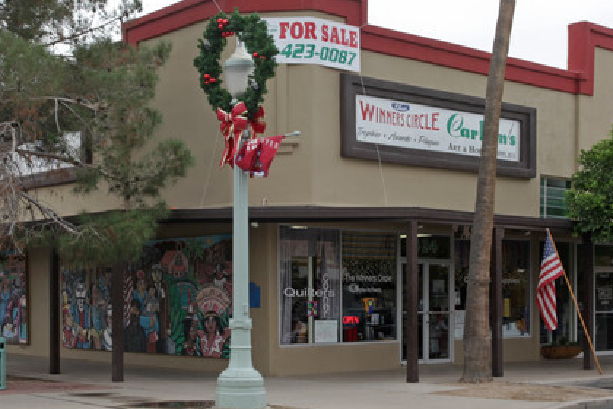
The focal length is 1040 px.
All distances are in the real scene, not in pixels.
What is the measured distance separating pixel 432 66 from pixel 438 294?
4682 mm

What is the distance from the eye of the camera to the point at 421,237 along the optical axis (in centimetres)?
2119

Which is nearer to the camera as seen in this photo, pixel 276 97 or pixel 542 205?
pixel 276 97

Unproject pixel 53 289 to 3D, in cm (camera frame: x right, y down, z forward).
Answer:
(-477, 161, 1952)

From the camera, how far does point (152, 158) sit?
55.6 feet

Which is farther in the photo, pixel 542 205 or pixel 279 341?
pixel 542 205

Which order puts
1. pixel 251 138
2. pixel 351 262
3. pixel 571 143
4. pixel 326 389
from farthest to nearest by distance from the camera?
pixel 571 143
pixel 351 262
pixel 326 389
pixel 251 138

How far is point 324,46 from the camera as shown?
18.8m

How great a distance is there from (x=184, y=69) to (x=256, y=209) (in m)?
3.73

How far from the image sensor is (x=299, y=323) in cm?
1911

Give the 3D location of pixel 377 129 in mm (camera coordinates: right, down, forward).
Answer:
(1322, -1410, 19615)

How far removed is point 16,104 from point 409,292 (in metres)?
7.07

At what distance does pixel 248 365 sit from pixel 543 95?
470 inches

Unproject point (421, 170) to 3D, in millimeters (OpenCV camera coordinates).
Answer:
(2228, -670, 20447)

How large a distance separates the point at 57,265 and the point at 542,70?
11165mm

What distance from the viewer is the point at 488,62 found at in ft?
71.9

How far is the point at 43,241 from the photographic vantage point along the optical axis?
54.2 feet

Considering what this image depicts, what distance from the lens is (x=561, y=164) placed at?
77.4 ft

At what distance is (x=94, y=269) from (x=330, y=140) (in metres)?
6.73

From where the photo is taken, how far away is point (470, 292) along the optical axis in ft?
57.0

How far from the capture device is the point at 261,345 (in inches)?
741

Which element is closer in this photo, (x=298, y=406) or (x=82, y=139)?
(x=298, y=406)

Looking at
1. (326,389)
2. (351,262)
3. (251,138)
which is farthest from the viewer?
(351,262)
